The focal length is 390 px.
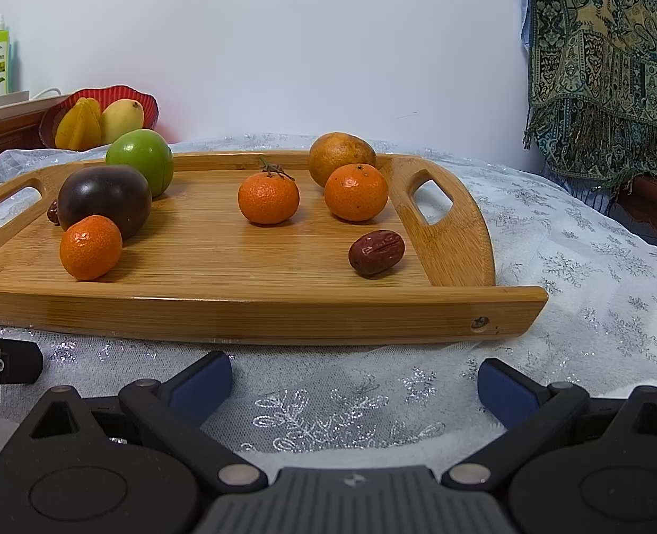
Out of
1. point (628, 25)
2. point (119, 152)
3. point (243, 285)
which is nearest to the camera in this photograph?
point (243, 285)

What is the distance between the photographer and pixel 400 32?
0.637 m

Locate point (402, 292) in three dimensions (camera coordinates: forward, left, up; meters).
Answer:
(0.154, -0.029, -0.010)

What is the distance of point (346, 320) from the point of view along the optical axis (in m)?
0.155

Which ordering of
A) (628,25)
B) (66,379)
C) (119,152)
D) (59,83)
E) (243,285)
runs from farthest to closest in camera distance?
(59,83) → (628,25) → (119,152) → (243,285) → (66,379)

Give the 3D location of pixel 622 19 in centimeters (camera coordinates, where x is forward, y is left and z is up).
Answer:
(49.6, -56.5, 49.1)

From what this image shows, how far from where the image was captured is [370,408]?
14.0 cm

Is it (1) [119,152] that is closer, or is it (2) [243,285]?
(2) [243,285]

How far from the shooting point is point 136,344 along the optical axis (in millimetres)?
160

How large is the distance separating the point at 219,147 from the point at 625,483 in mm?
587

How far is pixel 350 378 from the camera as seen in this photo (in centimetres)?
15.2

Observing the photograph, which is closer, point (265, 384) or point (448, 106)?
point (265, 384)

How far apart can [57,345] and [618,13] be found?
926mm

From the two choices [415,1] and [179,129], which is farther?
[179,129]

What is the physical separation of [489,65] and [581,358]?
27.25 inches

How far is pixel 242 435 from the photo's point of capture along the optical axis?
0.418 feet

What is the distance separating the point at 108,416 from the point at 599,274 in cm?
28.9

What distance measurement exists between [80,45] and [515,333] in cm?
91.9

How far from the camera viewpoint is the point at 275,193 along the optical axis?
0.244 m

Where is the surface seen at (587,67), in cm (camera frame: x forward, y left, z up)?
(51.1, -44.3, 35.0)

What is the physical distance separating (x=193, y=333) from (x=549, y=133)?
2.125 feet

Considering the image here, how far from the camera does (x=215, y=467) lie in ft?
0.192

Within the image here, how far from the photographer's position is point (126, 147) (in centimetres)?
27.5
